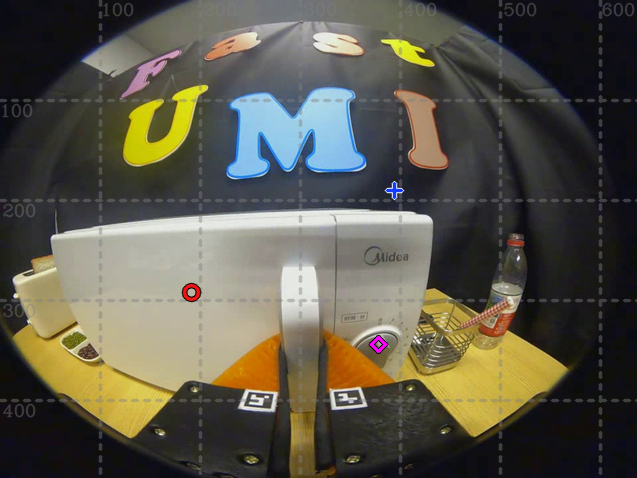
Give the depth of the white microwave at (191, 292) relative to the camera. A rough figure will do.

121 millimeters

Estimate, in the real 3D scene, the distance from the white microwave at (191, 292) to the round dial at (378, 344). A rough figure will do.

132 millimeters

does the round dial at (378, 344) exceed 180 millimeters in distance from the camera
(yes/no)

no

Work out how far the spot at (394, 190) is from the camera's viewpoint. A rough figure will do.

494 millimeters

